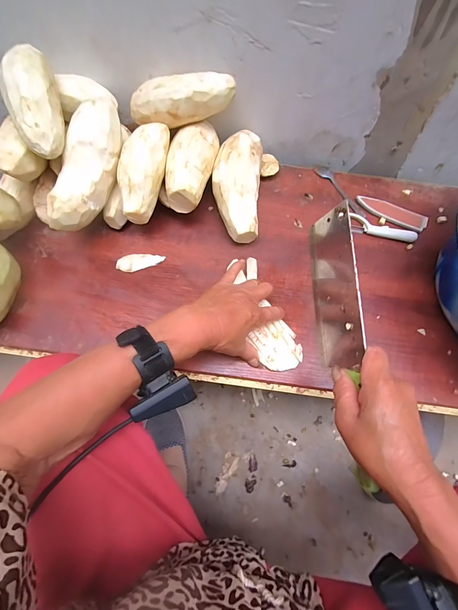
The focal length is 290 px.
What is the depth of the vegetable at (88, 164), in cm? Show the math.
Opposite edges: (108, 98), (68, 231)
True size: about 19.5 cm
Size in pixels = sqrt((108 - 68)^2 + (231 - 98)^2) = 139 px
Depth = focal length * true size / size in pixels = 290 * 19.5 / 139 = 40.7 cm
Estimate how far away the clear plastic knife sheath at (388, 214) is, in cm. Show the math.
Opposite edges: (355, 199), (426, 226)
True size: about 12.8 cm
Size in pixels = sqrt((426 - 355)^2 + (226 - 199)^2) = 76 px
Depth = focal length * true size / size in pixels = 290 * 12.8 / 76 = 48.8 cm
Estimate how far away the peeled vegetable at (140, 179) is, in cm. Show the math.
Opposite edges: (149, 123), (133, 223)
True size: about 14.8 cm
Size in pixels = sqrt((149 - 133)^2 + (223 - 123)^2) = 101 px
Depth = focal length * true size / size in pixels = 290 * 14.8 / 101 = 42.5 cm
